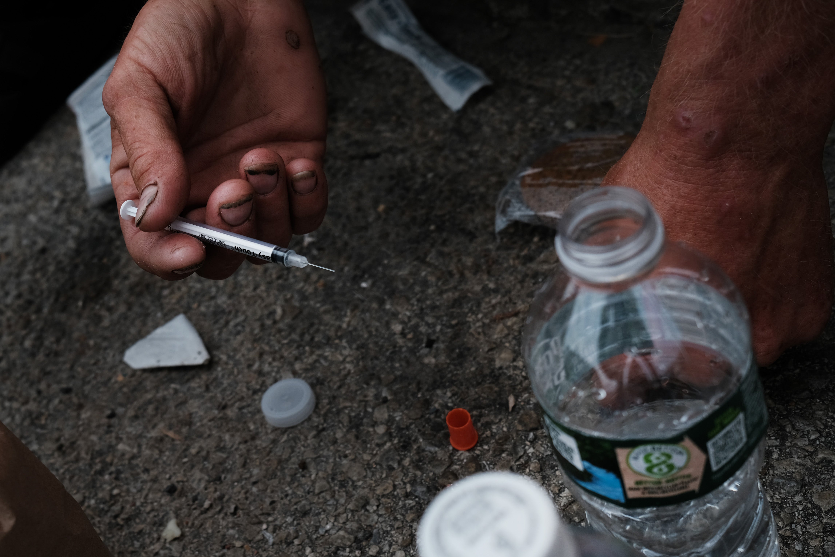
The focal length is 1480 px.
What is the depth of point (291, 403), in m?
0.781
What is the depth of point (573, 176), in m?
0.842
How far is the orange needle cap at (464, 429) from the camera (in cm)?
73.2
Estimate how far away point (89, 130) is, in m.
0.996
